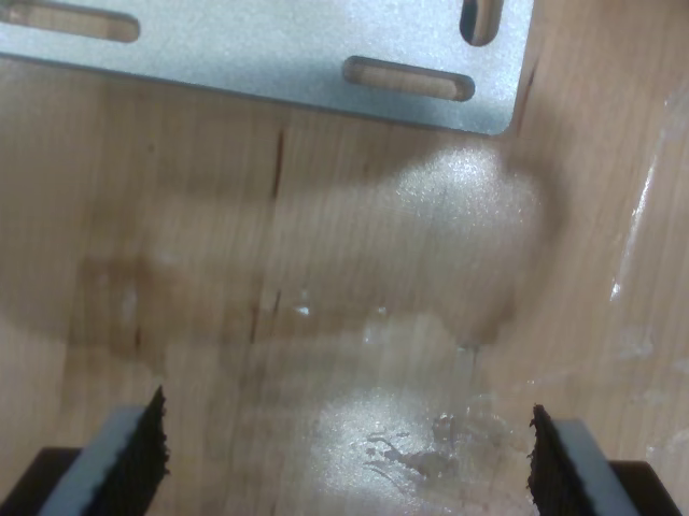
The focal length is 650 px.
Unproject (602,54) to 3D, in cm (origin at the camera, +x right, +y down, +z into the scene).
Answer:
(6.1, -4.9, 16.0)

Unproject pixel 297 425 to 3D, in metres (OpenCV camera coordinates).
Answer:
(-0.014, 0.044, 0.171)

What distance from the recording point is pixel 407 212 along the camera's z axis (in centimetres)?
16.3

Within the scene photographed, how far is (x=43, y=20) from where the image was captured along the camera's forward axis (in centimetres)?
14.7

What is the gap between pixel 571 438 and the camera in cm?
11.2

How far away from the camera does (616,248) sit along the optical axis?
0.170 metres

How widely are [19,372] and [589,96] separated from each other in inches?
6.09

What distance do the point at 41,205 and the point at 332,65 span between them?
0.075 metres

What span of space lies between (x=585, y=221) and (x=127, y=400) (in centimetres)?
12.4

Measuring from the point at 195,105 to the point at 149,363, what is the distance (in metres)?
0.064

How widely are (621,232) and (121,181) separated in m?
0.125

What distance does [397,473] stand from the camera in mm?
176

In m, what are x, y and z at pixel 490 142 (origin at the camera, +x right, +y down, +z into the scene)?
(0.034, -0.028, 0.162)

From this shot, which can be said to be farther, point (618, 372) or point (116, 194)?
point (618, 372)

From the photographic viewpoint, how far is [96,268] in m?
0.158

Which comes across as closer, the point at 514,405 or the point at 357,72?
the point at 357,72

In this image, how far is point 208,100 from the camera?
153 mm

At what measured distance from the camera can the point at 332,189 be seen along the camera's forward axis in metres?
0.160

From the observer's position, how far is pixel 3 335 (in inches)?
6.25

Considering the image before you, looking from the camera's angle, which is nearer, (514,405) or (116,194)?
(116,194)

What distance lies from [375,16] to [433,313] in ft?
0.241
